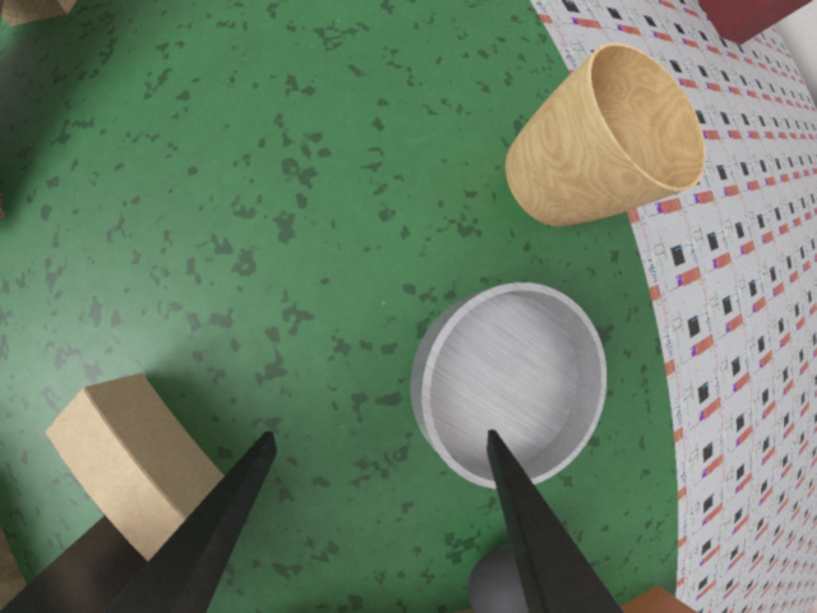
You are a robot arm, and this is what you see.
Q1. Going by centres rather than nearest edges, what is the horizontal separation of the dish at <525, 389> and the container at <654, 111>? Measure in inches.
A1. 4.1 inches

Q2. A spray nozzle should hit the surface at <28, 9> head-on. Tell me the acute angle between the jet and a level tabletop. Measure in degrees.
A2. 0 deg

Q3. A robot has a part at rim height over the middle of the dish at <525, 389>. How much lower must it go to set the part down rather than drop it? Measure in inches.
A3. 0.7 inches

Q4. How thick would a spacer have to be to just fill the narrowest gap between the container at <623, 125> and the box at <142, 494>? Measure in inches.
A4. 7.0 inches

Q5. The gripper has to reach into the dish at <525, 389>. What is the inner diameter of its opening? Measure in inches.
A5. 3.1 inches

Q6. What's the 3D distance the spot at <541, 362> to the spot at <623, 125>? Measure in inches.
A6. 4.7 inches

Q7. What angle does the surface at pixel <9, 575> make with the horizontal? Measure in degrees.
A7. 90 deg

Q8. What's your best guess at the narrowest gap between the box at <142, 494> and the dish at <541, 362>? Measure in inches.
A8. 3.3 inches

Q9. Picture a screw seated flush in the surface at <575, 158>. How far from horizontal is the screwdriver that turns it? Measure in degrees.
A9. 1 deg

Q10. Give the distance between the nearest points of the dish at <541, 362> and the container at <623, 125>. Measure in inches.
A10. 1.3 inches

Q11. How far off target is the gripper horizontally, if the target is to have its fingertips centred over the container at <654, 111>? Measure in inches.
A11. 5.6 inches

